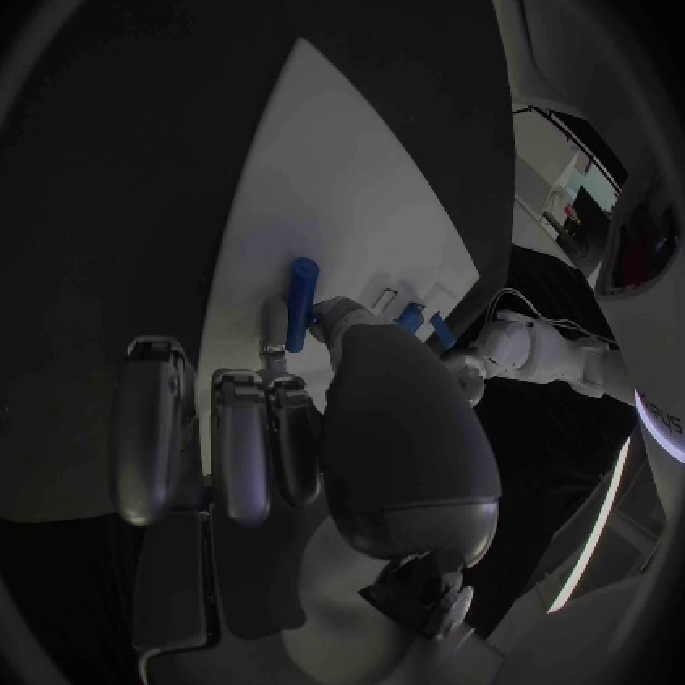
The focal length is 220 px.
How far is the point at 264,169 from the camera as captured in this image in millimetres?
71

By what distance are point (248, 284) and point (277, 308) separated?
21mm

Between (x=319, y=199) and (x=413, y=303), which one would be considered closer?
(x=319, y=199)

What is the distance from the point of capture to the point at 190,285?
0.084 metres

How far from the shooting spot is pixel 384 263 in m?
0.158

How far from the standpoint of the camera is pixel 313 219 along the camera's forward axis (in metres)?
0.099

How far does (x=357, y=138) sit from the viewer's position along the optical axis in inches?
3.25

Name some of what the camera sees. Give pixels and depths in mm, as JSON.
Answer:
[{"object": "short blue cylinder", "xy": [303, 302], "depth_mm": 117}]

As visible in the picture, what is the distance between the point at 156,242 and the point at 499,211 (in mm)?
335

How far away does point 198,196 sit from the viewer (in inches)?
2.50

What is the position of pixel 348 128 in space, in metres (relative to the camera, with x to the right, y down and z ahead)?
(0.005, -0.074, 0.078)

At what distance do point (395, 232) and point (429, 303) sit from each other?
138 millimetres

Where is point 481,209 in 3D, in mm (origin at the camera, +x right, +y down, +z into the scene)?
(152, -114, 195)

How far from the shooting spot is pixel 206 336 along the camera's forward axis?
0.105 meters

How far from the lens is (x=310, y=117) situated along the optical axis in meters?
0.066

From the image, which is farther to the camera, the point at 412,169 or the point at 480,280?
the point at 480,280

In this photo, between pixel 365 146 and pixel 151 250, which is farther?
pixel 365 146

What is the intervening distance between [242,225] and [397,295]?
131 millimetres
